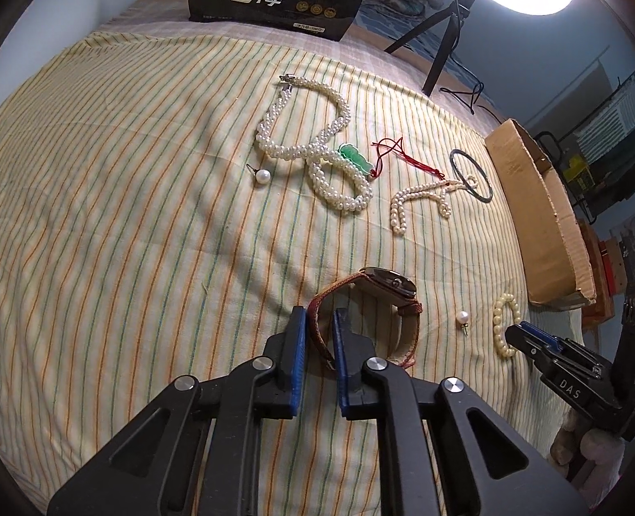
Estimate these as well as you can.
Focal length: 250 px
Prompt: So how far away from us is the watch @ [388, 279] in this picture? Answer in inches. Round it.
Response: 5 in

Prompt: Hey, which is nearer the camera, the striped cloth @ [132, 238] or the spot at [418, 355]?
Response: the striped cloth @ [132, 238]

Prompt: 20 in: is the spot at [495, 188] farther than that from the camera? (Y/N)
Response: N

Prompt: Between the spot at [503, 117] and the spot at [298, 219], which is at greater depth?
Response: the spot at [503, 117]

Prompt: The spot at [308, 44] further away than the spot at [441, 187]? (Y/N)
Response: Y

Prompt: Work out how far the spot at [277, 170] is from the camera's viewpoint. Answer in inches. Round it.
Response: 6 in

